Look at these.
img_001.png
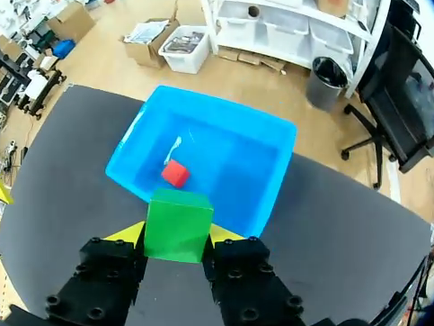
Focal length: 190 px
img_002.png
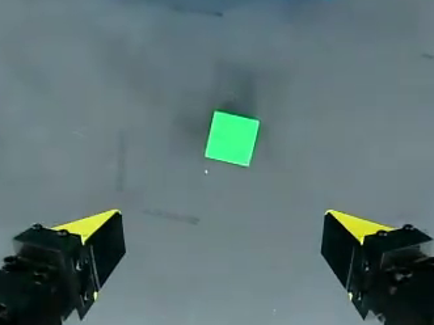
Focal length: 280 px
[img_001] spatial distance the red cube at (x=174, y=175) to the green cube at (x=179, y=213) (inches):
7
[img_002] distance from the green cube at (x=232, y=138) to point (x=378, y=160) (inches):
5
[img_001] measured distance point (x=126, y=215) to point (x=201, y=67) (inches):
54
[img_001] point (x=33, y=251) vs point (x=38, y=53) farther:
point (x=38, y=53)
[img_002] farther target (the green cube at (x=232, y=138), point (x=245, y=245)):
point (x=245, y=245)
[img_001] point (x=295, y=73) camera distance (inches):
49
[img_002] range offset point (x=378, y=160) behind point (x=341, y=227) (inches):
4
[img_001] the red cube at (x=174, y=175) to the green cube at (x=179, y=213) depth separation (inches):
7
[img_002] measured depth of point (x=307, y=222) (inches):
8
